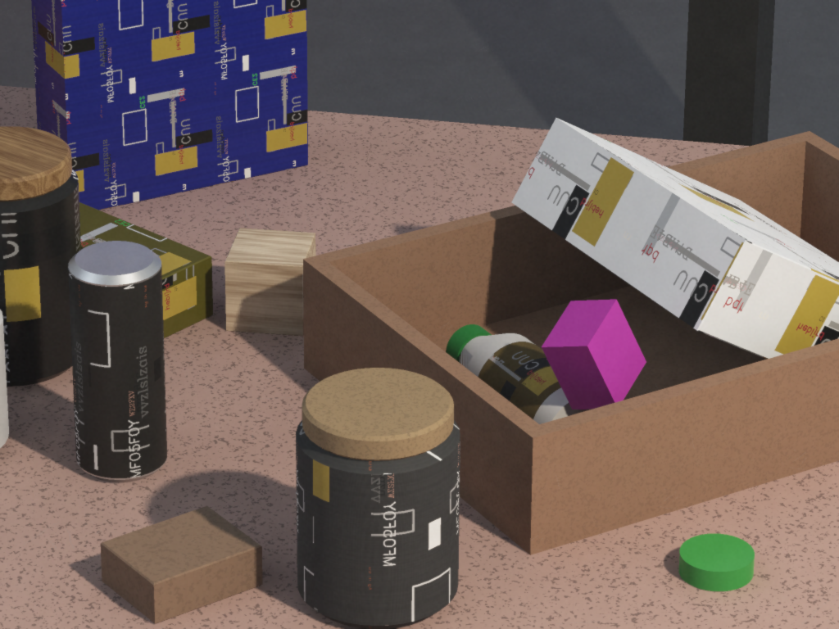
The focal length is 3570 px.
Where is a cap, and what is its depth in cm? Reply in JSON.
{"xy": [716, 562], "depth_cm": 197.0}
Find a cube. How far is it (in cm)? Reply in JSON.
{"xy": [266, 281], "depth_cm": 222.3}
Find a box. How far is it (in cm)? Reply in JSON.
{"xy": [684, 244], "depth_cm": 207.3}
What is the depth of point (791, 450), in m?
2.075
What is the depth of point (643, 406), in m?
2.000
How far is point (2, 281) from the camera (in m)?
2.137
